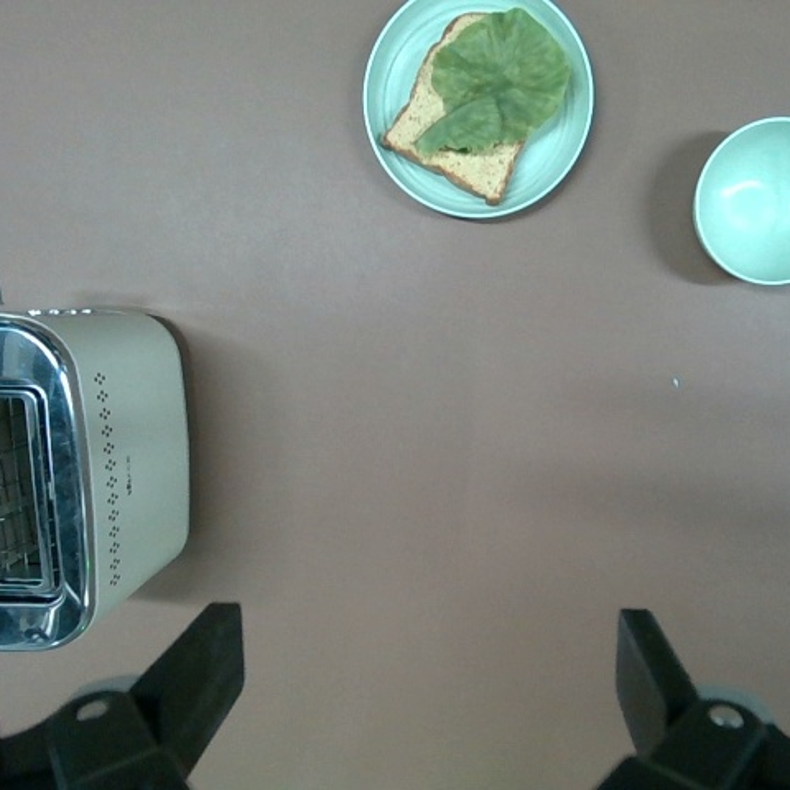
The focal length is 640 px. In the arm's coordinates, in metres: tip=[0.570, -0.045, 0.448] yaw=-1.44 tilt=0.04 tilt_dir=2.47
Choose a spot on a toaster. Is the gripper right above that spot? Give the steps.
Toaster: pixel (61, 402)
Spot straight below the gripper: (473, 413)
Error right in the picture ≈ -0.287 m
Error up in the picture ≈ 0.034 m
Picture right, in the arm's axes = (cos(yaw), sin(yaw)) = (cos(-1.44), sin(-1.44)) = (0.130, -0.991)
Picture up, in the arm's axes = (-sin(yaw), cos(yaw)) = (0.991, 0.130)
Move = error right × picture right + error up × picture up = -0.287 × (0.130, -0.991) + 0.034 × (0.991, 0.130) = (-0.004, 0.289) m
Target = tip + move = (0.570, -0.045) + (-0.004, 0.289) = (0.566, 0.244) m
Length of the move = √((-0.004)² + 0.289²) = 0.289 m
Lined up (within 0.02 m)? 0.289 ≥ 0.02, so no
